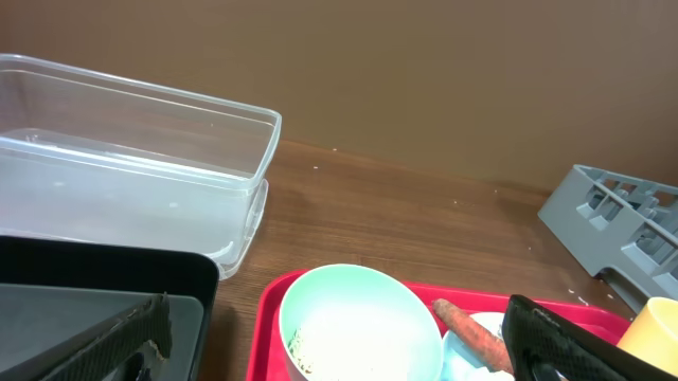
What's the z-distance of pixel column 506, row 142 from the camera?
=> Roughly 63.0 cm.
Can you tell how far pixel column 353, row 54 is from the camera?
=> Its depth is about 54.9 cm.
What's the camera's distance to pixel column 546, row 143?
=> 63.3 cm.
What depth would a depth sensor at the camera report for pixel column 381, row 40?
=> The camera is 53.8 cm from pixel column 381, row 40.
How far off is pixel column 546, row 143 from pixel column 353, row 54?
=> The distance is about 39.3 cm.
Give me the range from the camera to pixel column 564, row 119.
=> It's 61.0 cm away.
